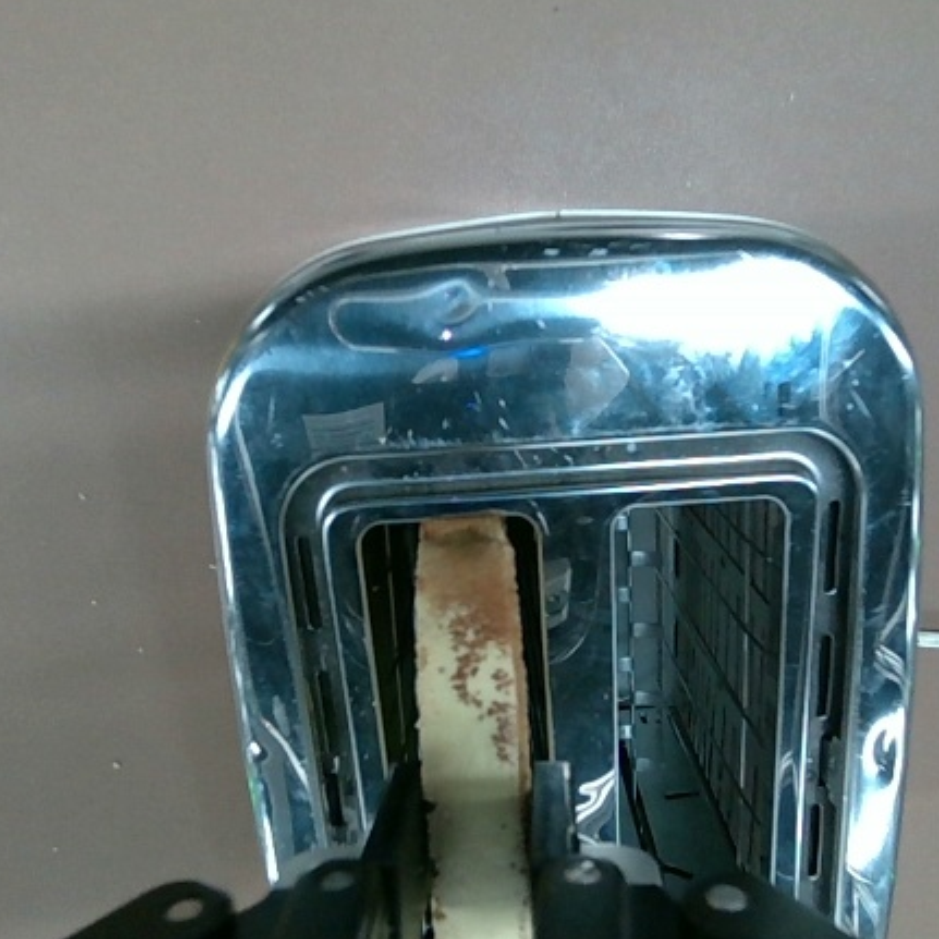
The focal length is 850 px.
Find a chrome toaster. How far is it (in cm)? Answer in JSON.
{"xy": [678, 395], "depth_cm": 16.3}
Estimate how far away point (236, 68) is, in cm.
30.5
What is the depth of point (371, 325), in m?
0.158
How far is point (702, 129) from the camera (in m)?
0.320
